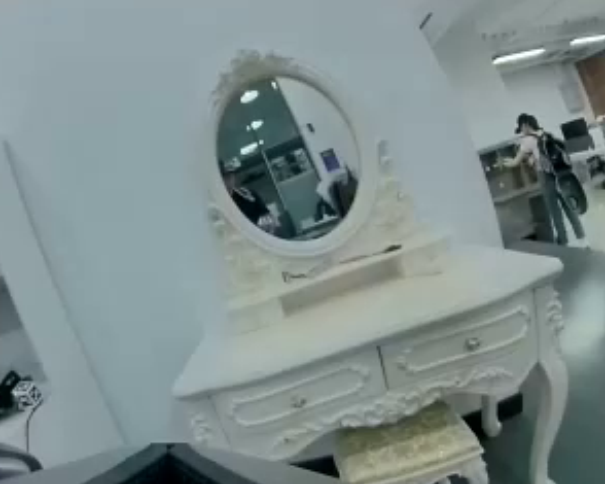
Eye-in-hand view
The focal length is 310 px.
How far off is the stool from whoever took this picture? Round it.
72 centimeters
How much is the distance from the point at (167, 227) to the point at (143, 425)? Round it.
83 centimeters
